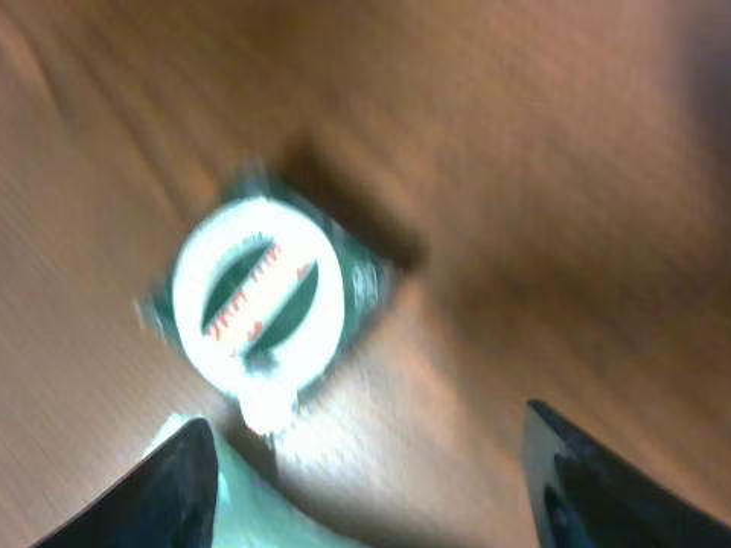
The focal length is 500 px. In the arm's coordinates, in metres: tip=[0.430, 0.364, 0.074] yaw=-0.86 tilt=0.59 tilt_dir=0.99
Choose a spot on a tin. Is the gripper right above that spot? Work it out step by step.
Tin: pixel (261, 297)
Where the gripper would land: (395, 404)
Offset right in the image ≈ -0.039 m
Offset up in the image ≈ 0.035 m
Image right, in the arm's axes = (cos(yaw), sin(yaw)) = (cos(-0.86), sin(-0.86)) = (0.652, -0.758)
Image up, in the arm's axes = (-sin(yaw), cos(yaw)) = (0.758, 0.652)
Move = offset right × image right + offset up × image up = -0.039 × (0.652, -0.758) + 0.035 × (0.758, 0.652) = (0.001, 0.052) m
Goal = tip + move = (0.430, 0.364) + (0.001, 0.052) = (0.431, 0.416) m
Length of the move = √(0.001² + 0.052²) = 0.052 m
Lined up (within 0.02 m)? 0.052 ≥ 0.02, so no
